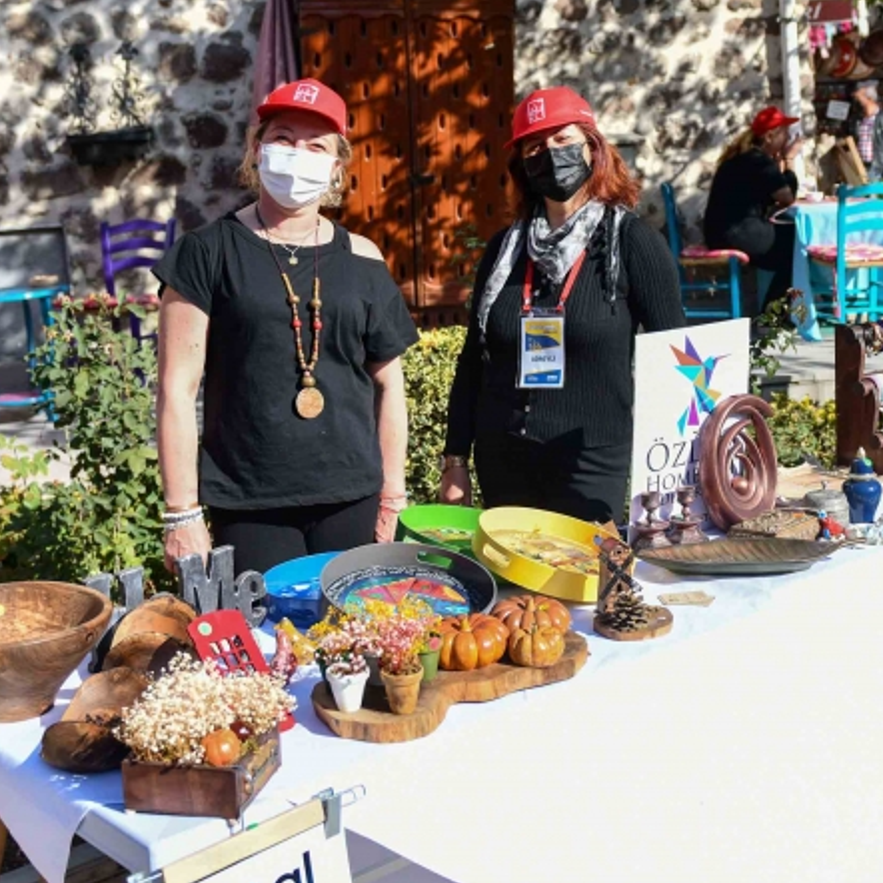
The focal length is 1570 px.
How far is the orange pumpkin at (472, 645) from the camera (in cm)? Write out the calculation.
Endpoints: (437, 632), (509, 632)
Real span ≈ 12.9 cm
Apparent span = 509 − 437 = 72 px
Depth = focal length × real span ÷ apparent span = 1570 × 12.9 ÷ 72 = 281.3 cm
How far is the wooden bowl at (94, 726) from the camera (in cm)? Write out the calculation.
Endpoints: (110, 669), (77, 773)
Real span ≈ 17.8 cm
Apparent span = √((110 − 77)² + (773 − 669)²) = 109 px
Depth = focal length × real span ÷ apparent span = 1570 × 17.8 ÷ 109 = 256.4 cm
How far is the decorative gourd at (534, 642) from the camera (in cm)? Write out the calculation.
Endpoints: (507, 645), (566, 645)
Real span ≈ 10.6 cm
Apparent span = 566 − 507 = 59 px
Depth = focal length × real span ÷ apparent span = 1570 × 10.6 ÷ 59 = 282.1 cm
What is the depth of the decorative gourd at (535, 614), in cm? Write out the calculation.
Endpoints: (489, 610), (570, 613)
Real span ≈ 15.1 cm
Apparent span = √((570 − 489)² + (613 − 610)²) = 81 px
Depth = focal length × real span ÷ apparent span = 1570 × 15.1 ÷ 81 = 292.7 cm
